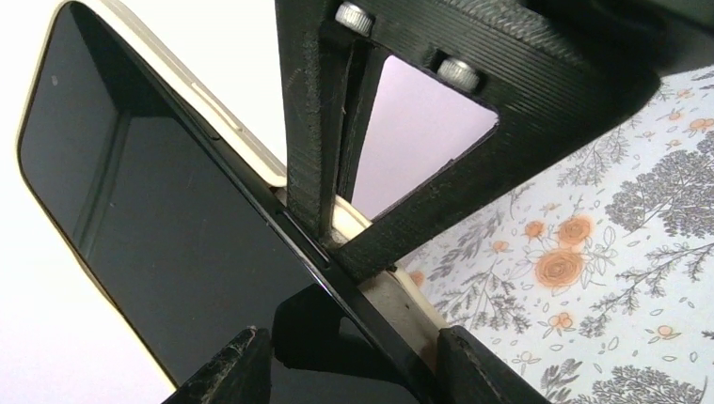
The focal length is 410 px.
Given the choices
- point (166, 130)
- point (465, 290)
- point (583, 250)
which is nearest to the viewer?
point (166, 130)

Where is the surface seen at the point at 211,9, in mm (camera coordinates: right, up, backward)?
(-127, 167, -348)

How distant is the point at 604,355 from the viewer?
28.9 centimetres

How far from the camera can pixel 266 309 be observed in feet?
0.338

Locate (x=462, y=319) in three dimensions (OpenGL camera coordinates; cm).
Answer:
(9.9, -11.2, -38.8)

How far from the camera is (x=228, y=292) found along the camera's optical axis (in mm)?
107

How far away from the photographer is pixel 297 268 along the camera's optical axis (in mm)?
96

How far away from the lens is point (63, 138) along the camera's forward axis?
0.120 meters

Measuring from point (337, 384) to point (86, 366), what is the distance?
15.57 inches

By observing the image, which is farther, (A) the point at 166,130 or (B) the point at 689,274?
(B) the point at 689,274

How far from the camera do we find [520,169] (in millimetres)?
69

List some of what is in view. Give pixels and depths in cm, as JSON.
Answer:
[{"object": "screen", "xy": [160, 214], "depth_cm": 11.0}]

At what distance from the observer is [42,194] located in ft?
0.427

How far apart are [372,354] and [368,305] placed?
0.42 inches

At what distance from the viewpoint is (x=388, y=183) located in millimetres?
464

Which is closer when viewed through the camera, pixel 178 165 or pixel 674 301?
pixel 178 165

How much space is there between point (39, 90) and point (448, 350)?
0.136m

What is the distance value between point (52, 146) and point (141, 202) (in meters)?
0.040
